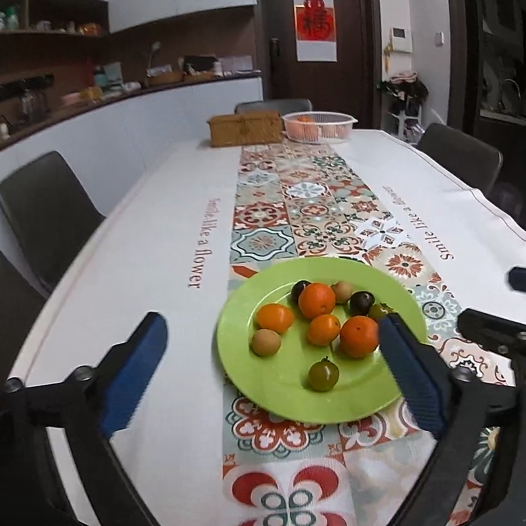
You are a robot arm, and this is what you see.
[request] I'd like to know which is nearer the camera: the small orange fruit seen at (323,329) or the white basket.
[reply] the small orange fruit
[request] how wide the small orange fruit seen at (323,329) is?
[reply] 3.0 cm
